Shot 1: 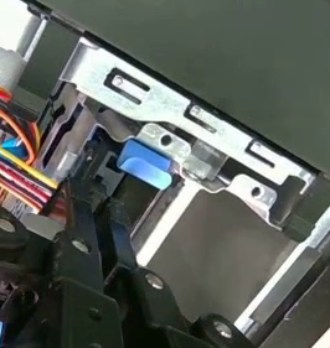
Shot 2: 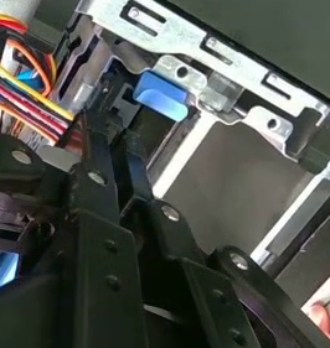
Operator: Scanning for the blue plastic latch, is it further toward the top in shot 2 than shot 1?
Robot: Yes.
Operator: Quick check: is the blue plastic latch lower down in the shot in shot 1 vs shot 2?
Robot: Yes.
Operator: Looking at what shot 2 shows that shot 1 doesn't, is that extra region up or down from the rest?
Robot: Down.
